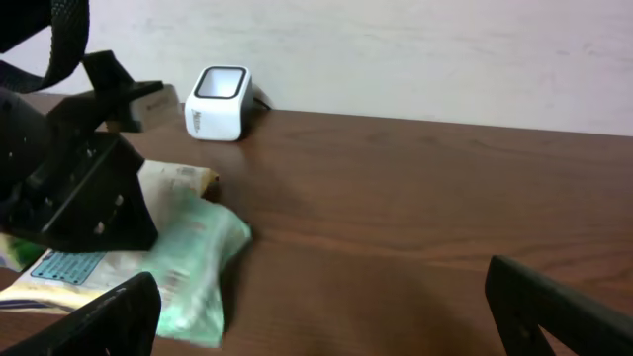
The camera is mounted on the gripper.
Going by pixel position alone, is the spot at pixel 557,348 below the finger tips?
yep
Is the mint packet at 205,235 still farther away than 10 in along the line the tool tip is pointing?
nope
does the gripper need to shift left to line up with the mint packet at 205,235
yep
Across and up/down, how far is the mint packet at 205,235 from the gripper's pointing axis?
3.7 in to the left; 3.5 in down
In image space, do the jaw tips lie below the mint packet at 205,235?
yep
